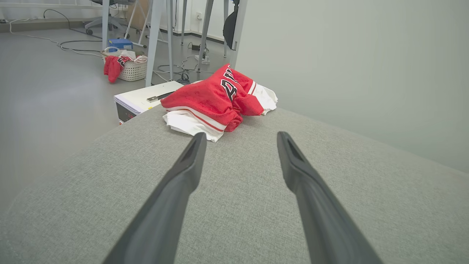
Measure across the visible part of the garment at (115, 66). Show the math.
Physical span ≈ 13.4 cm
Edge pixels: (105, 58), (121, 71)
Span in the image = √((121 - 105)² + (71 - 58)²) = 21 px
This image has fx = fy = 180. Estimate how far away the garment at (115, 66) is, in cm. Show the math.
Distance from the camera = focal length × physical span / span in the image = 180 × 13.4 / 21 = 114.9 cm
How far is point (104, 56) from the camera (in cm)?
118.5
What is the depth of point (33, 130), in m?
0.77
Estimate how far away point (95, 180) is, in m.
0.23
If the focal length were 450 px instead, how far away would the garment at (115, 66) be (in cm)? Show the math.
Distance from the camera = focal length × physical span / span in the image = 450 × 13.4 / 21 = 287.1 cm
